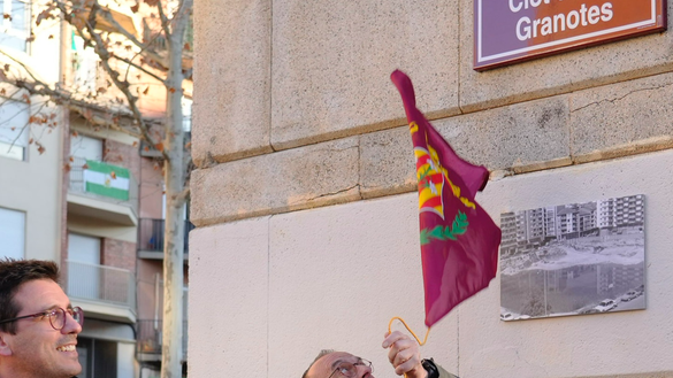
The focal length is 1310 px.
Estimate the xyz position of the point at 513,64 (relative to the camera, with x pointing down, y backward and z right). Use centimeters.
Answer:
(-48, -498, 68)

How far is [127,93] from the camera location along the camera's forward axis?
16.0m

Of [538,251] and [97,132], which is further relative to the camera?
[97,132]

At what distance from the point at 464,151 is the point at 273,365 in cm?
126

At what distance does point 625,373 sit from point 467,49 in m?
1.44

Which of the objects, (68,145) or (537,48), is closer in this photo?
(537,48)

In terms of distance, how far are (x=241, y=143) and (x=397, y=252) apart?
3.40 ft

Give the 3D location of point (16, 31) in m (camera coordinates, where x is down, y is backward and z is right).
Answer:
(-3.66, -31.06, -7.40)

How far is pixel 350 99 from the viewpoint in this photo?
17.9ft

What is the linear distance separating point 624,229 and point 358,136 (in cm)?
133

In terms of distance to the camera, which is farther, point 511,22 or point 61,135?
point 61,135

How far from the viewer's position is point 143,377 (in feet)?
116

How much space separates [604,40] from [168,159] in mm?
11266

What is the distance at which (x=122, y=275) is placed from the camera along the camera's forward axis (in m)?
33.9

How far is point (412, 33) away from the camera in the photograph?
5.33 metres

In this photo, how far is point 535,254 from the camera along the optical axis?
4.74 meters

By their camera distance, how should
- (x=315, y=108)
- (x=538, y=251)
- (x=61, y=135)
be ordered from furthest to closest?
1. (x=61, y=135)
2. (x=315, y=108)
3. (x=538, y=251)

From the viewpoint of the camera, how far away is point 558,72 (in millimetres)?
4850

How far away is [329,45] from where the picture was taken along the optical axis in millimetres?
5593

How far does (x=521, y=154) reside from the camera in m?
4.91

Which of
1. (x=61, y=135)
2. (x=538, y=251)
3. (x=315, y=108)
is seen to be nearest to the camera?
(x=538, y=251)

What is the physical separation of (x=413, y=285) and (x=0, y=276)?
1.92 metres

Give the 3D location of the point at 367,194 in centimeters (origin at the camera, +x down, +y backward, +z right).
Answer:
(2, -535, 13)
